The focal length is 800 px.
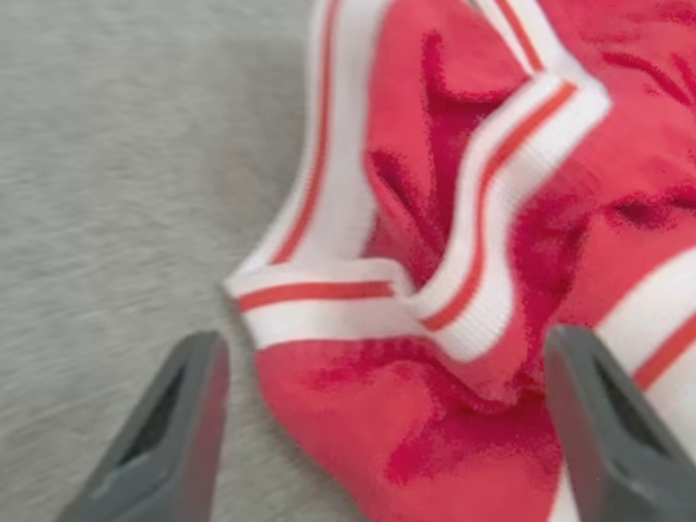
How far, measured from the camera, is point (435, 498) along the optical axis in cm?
15.7

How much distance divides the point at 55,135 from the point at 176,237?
0.04 m

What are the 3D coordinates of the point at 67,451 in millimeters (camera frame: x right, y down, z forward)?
(-52, 36, 153)

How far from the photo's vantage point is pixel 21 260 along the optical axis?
17.4 cm

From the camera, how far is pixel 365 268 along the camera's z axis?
0.18 m

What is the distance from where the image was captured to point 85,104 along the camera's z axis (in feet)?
0.67

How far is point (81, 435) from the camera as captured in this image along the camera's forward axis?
0.16 metres

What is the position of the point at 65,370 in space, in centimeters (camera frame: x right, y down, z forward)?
(-5.6, 2.2, 16.2)

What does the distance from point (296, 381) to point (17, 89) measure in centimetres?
10.5

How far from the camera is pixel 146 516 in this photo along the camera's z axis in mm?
80

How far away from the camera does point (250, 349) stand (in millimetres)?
174

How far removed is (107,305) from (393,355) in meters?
0.06

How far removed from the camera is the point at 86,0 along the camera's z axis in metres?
0.23

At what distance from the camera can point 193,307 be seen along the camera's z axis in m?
0.18

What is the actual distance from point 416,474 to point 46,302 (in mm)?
84

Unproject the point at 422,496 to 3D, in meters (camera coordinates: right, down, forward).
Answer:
(0.014, 0.046, 0.157)

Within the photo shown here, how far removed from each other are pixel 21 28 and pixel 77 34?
0.046 ft
